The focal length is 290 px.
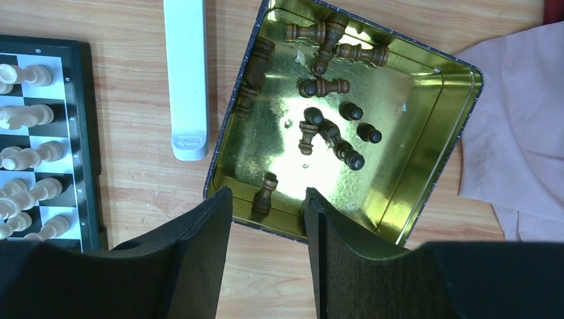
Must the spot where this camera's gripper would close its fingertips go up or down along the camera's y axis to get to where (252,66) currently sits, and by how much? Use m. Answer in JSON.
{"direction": "up", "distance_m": 0.093}

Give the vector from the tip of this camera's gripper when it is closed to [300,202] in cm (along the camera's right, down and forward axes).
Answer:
(2.7, 2.4, 13.1)

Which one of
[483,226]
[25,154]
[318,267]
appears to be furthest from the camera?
[483,226]

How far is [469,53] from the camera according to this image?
24.5cm

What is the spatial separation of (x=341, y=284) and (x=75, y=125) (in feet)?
0.842

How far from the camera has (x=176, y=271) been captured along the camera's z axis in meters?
0.068

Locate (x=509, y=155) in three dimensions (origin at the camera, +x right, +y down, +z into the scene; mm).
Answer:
(196, -2, 241)

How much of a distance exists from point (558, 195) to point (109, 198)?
41.5 centimetres

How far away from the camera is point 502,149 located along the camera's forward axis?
9.47 inches

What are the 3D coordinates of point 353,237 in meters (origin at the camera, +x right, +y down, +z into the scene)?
(0.021, 0.023, 0.082)

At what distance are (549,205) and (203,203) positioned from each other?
31.0 centimetres

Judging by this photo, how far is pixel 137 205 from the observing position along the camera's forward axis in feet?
0.890

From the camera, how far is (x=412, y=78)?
0.252 metres

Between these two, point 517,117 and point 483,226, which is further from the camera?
point 483,226

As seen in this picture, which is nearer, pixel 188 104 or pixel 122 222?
pixel 188 104

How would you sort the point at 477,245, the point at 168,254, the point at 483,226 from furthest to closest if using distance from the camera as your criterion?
1. the point at 483,226
2. the point at 168,254
3. the point at 477,245

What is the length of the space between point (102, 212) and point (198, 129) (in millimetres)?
132

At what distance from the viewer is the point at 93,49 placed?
23.6 centimetres

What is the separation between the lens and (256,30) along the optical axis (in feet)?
0.629

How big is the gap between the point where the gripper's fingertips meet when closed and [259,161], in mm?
118

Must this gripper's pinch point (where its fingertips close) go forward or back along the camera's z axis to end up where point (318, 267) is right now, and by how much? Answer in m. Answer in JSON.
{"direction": "back", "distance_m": 0.054}

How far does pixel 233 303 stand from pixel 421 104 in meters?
0.273

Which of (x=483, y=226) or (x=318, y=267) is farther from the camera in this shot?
(x=483, y=226)

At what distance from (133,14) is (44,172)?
0.505 ft

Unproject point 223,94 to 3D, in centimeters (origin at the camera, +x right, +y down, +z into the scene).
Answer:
(-4.9, -5.6, 25.0)

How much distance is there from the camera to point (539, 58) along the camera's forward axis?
9.41 inches

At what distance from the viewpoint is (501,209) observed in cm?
28.7
